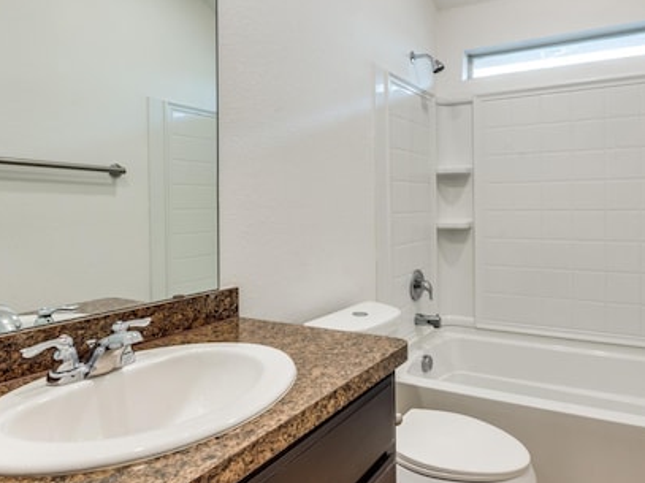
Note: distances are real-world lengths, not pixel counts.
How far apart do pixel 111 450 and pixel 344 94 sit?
1.60 metres

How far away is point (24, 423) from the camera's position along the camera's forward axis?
75 centimetres

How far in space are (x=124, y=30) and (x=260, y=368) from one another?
0.82 m

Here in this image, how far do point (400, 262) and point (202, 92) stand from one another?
1.36 meters

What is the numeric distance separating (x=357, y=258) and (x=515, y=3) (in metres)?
1.78

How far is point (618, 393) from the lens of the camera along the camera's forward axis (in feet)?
7.14

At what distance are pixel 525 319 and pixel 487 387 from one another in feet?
1.45

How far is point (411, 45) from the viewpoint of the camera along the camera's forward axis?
243 cm

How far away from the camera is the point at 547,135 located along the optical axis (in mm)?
2418

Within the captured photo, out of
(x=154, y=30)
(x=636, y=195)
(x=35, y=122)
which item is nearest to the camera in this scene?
(x=35, y=122)

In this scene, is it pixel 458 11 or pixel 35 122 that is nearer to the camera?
pixel 35 122

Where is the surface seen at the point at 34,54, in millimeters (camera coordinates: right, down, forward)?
(-532, -353, 953)

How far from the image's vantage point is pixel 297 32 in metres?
1.64

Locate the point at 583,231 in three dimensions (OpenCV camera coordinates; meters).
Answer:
(1.42, -0.05, 2.34)

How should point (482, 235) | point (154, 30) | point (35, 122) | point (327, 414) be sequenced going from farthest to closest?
point (482, 235)
point (154, 30)
point (35, 122)
point (327, 414)

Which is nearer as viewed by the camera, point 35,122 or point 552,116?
point 35,122

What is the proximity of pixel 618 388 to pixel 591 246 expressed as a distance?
74 cm

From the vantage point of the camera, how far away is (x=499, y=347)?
8.20 ft

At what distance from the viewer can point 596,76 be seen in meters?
2.29

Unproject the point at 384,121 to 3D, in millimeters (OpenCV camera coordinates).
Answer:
(299, -567, 2149)

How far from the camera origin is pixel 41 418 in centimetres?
78

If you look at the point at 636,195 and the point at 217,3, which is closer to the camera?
the point at 217,3

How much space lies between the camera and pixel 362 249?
2.02 meters
